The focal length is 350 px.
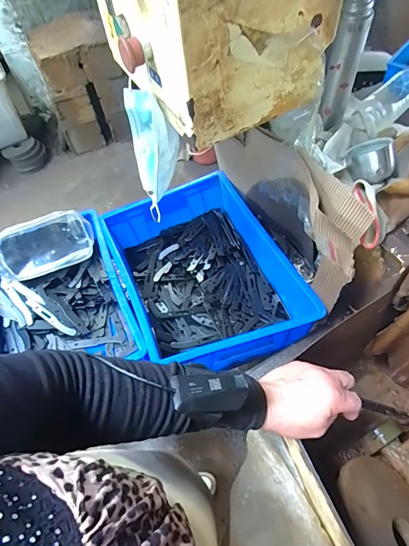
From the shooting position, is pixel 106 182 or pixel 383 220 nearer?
pixel 383 220

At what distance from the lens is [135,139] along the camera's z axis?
54.7cm

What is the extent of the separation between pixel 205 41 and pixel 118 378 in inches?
13.11

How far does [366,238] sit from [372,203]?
48mm

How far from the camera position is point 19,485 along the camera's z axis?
0.195 m

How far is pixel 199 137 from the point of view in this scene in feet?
1.399

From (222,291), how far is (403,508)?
0.443 metres

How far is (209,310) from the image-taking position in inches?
28.18

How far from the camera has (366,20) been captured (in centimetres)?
49.2

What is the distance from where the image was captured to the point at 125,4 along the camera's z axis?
0.437 meters

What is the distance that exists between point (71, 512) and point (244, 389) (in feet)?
0.591

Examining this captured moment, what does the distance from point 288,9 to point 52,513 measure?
0.468m

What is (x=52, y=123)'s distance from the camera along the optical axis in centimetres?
219.4

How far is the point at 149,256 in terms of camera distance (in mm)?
801

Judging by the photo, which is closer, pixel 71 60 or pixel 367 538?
pixel 367 538

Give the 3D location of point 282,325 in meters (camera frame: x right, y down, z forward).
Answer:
(0.128, 0.086, 0.577)

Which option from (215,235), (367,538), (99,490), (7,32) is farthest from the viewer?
(7,32)

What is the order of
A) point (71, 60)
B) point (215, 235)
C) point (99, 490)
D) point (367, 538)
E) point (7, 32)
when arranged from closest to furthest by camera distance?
point (99, 490) → point (367, 538) → point (215, 235) → point (71, 60) → point (7, 32)

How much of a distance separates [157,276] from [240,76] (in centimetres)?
46.7

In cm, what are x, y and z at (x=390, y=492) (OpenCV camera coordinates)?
(25.0, 29.5, 47.2)

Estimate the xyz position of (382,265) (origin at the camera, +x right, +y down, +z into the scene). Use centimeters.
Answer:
(27.1, -1.1, 53.4)

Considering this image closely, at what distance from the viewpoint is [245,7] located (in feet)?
1.113
